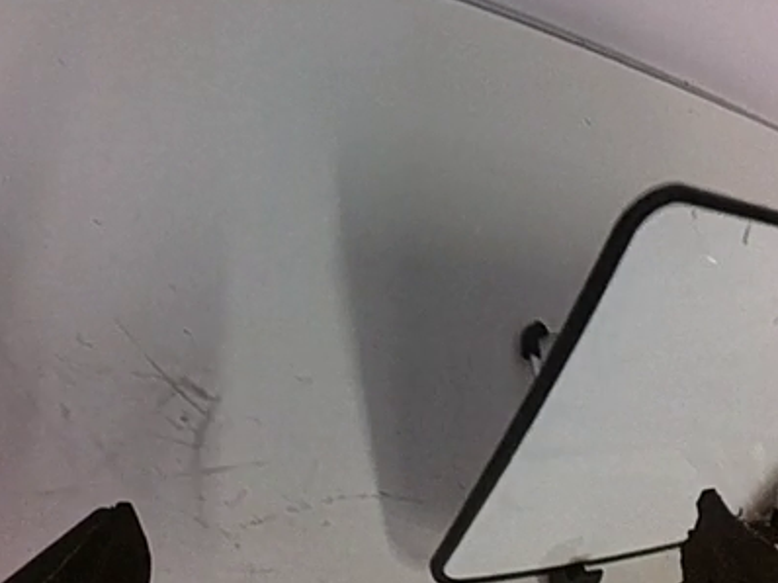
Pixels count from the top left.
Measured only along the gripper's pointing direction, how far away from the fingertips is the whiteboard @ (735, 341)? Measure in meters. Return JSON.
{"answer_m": 0.146}
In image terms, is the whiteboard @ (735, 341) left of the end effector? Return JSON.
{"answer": false}
